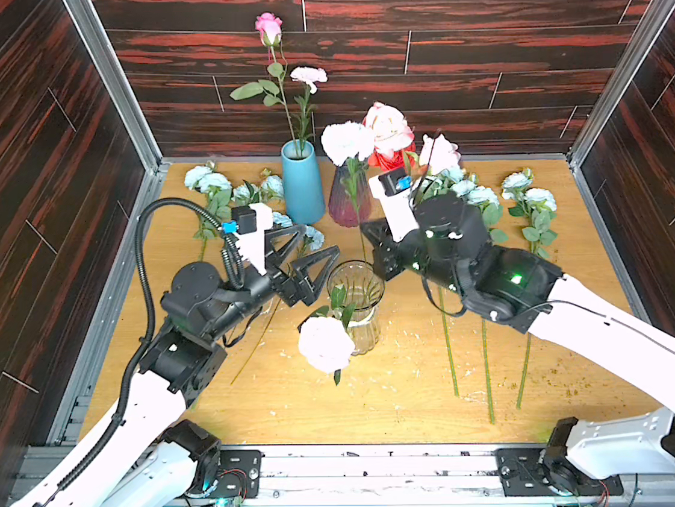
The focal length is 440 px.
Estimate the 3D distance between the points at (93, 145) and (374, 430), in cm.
82.6
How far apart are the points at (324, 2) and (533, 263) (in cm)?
67.4
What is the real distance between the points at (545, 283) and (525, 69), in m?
0.721
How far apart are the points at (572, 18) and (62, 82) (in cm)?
105.7
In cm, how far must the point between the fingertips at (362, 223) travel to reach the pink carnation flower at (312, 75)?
36.7
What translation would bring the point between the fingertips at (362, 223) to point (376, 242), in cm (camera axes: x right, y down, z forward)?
1.4, 1.8, -10.6
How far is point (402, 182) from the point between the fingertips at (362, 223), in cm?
14.4
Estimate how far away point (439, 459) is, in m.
0.781
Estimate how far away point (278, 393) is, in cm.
84.5
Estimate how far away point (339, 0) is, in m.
0.895
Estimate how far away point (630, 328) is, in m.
0.443
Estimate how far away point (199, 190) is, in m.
1.115
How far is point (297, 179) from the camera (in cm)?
97.4
